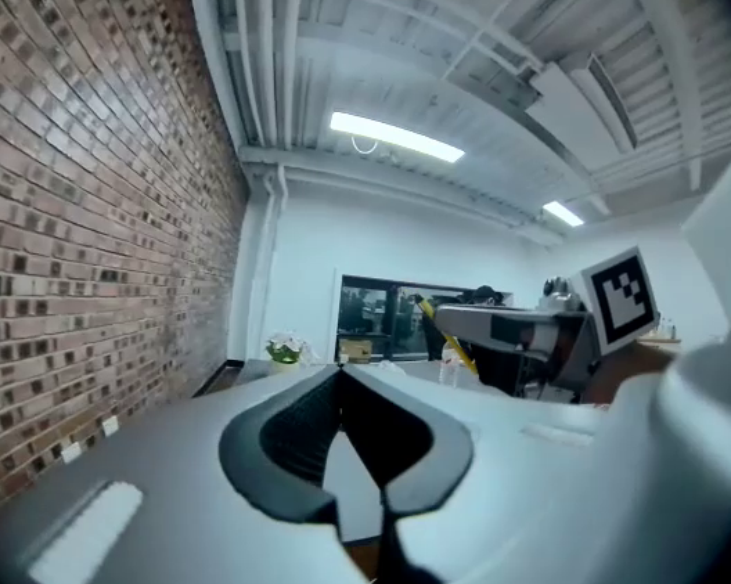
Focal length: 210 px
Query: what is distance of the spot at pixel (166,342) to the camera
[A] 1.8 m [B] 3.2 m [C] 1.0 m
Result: [C]
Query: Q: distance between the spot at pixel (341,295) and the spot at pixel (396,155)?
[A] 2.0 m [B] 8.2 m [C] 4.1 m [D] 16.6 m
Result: [A]
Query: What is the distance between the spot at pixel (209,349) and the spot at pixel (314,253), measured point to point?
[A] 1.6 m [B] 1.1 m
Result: [A]
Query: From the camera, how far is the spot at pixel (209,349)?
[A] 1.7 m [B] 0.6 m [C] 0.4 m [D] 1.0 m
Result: [A]
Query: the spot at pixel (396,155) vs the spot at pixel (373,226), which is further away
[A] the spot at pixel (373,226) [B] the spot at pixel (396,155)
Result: [A]
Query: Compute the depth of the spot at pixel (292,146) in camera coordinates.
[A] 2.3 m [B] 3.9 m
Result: [A]
